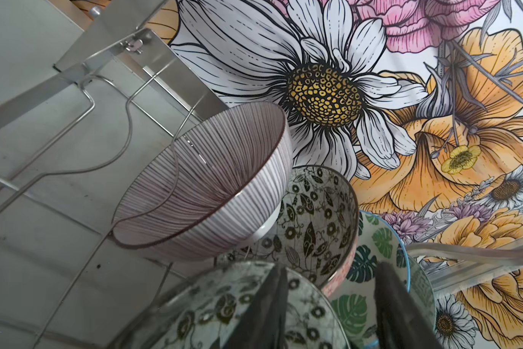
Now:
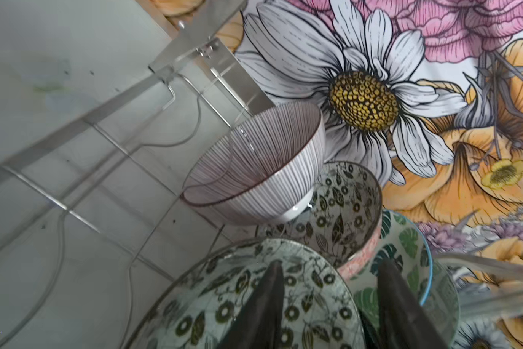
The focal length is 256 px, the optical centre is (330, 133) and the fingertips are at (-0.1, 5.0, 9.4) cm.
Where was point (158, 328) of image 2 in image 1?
out of view
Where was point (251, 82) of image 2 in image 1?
[196, 80]
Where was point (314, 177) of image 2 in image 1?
[282, 189]
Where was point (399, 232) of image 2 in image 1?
[372, 232]
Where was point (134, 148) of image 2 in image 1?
[32, 180]
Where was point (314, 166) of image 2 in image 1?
[282, 177]
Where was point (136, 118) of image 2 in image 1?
[35, 137]
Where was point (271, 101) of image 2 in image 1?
[222, 101]
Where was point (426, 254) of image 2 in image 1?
[402, 254]
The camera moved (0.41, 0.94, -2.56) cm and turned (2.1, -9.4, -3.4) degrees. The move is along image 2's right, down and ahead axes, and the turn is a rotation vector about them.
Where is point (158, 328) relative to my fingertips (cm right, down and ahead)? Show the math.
In image 1: out of view, so can't triangulate
Estimated depth ≈ 10.8 cm
Right of the camera ≈ -7.3 cm
Down from the camera ≈ 7.7 cm
Offset = (right, down, depth) - fingertips = (-7.3, 7.7, 10.8) - (-0.1, 5.0, 9.4) = (-7.2, 2.7, 1.4) cm
Between the fingers? no
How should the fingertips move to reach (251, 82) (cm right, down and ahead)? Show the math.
In image 1: (196, 80)
Lens distortion: small
Without the rotation = (196, 80) rotated by (-2.1, 9.4, 3.4) degrees = (249, 87)
Parallax in y = 87 - 82 = 5 px, too small to triangulate
Estimated depth ≈ 27.3 cm
Right of the camera ≈ -8.4 cm
Down from the camera ≈ -5.1 cm
Offset = (right, down, depth) - fingertips = (-8.4, -5.1, 27.3) - (-0.1, 5.0, 9.4) = (-8.3, -10.1, 17.9) cm
Between the fingers? no
